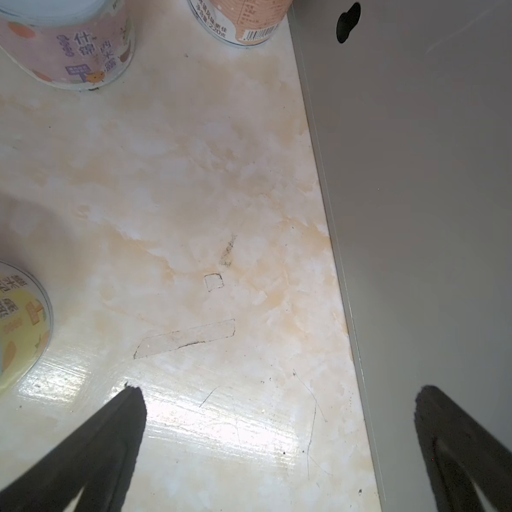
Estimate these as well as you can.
- hmm, the yellow can at (11,309)... left of my hand or right?
- Left, I think.
- What is the forward (approach-axis) distance from the jaw tips to the yellow can at (11,309)?
- Roughly 1.9 in.
